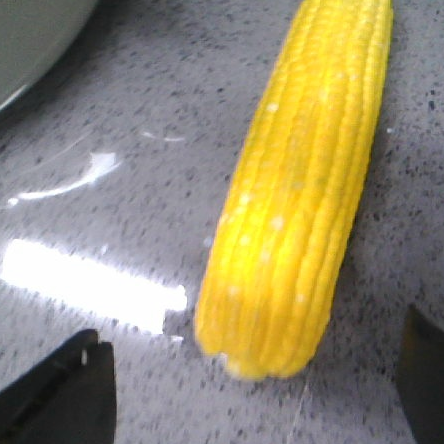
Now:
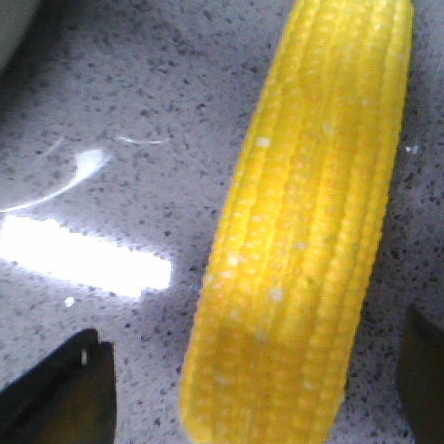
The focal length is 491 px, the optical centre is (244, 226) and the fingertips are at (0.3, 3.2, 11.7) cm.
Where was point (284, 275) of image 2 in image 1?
[284, 208]
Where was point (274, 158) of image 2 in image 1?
[280, 119]
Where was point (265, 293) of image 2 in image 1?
[269, 222]
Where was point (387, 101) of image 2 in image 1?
[370, 79]
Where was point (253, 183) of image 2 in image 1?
[262, 140]
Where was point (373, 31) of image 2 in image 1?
[360, 24]
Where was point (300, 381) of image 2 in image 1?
[294, 294]
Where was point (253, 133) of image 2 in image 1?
[264, 102]
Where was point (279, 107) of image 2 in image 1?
[285, 81]
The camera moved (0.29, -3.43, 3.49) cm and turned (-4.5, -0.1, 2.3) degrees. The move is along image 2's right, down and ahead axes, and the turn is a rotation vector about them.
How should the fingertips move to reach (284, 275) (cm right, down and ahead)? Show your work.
Match in image 1: (284, 208)
Lens distortion: small
Without the rotation = (284, 208) rotated by (4.5, 0.1, -2.3) degrees = (284, 168)
Parallax in y = 168 - 275 = -107 px
Pixels from centre = 168 - 226 = -58 px
Depth = (focal length * move down - pixels from centre * move ahead) / parallax = (491 * (-3.43) - (-58) * 3.49) / (-107) = (-1684.13 - (-202.42)) / (-107) = -1481.71 / (-107) = 13.8 cm
Right of the camera = (x - centre x) * depth / focal length = (284 - 244) * 13.8 / 491 = 1.1 cm
Down from the camera = (y - centre y) * depth / focal length = (275 - 226) * 13.8 / 491 = 1.4 cm
From the fingertips = (right, down, depth) - fingertips = (1.1, 1.4, 13.8) - (0.3, 3.2, 11.7) = (0.8, -1.8, 2.1) cm
Is that point where the fingertips would close? no
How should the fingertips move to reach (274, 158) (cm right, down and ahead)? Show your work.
Match in image 1: (280, 119)
Lens distortion: small
Without the rotation = (280, 119) rotated by (4.5, 0.1, -2.3) degrees = (276, 76)
Parallax in y = 76 - 158 = -82 px
Pixels from centre = 76 - 226 = -150 px
Depth = (focal length * move down - pixels from centre * move ahead) / parallax = (491 * (-3.43) - (-150) * 3.49) / (-82) = (-1684.13 - (-523.5)) / (-82) = -1160.63 / (-82) = 14.2 cm
Right of the camera = (x - centre x) * depth / focal length = (274 - 244) * 14.2 / 491 = 0.9 cm
Down from the camera = (y - centre y) * depth / focal length = (158 - 226) * 14.2 / 491 = -2.0 cm
From the fingertips = (right, down, depth) - fingertips = (0.9, -2.0, 14.2) - (0.3, 3.2, 11.7) = (0.6, -5.2, 2.5) cm
Is that point where the fingertips would close? no
